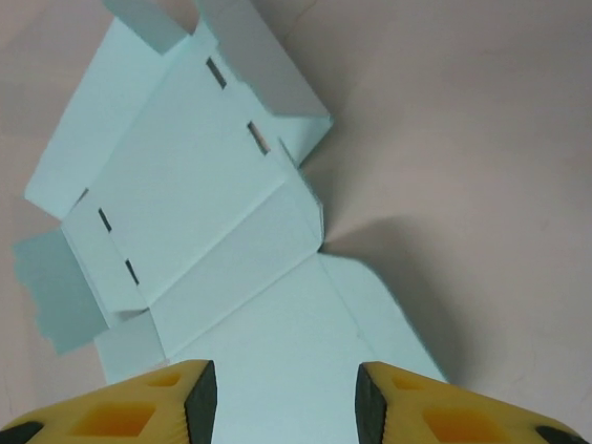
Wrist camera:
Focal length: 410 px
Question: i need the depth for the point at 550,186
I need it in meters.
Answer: about 0.145 m

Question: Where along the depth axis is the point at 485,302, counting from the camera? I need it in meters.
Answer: about 0.159 m

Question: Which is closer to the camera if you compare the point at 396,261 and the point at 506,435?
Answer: the point at 506,435

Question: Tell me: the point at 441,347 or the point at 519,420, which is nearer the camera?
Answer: the point at 519,420

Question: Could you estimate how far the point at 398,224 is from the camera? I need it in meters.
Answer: about 0.178 m

